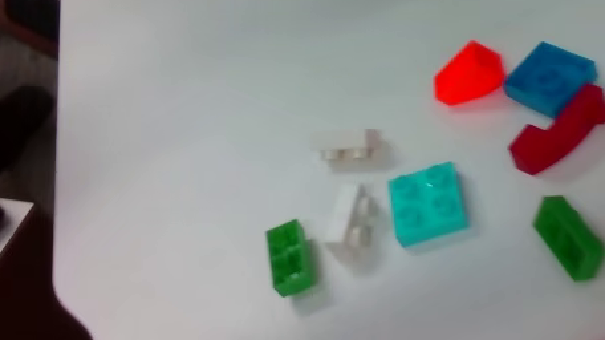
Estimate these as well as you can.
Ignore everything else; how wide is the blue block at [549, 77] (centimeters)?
3.4
